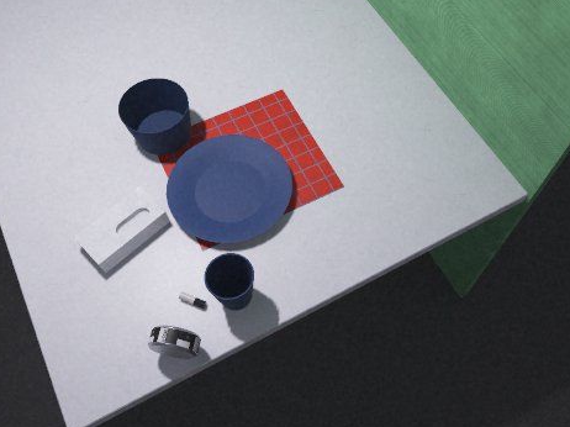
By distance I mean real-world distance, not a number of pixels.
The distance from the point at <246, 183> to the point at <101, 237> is 298 mm.
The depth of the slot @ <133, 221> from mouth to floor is 10 mm.
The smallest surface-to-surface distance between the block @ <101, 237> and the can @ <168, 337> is 171 mm.
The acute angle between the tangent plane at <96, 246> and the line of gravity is 90°.
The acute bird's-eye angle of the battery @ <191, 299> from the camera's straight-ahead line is 61°.
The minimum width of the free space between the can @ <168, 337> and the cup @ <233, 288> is 67 mm.
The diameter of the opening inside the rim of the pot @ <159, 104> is 138 mm.
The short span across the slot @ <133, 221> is 31 mm.
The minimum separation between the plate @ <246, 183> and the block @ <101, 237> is 8 mm.
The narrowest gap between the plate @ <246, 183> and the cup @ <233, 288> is 64 mm.
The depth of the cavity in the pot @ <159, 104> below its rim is 90 mm.
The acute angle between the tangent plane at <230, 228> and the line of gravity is 70°.
